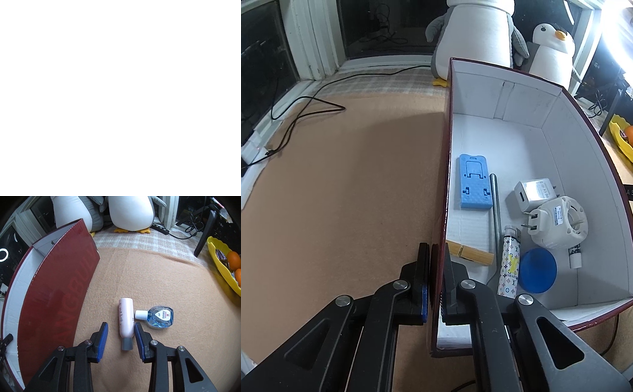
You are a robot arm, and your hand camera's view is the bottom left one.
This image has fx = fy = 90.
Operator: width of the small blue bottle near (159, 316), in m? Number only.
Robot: 0.030
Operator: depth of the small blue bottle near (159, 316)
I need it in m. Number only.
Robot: 0.118
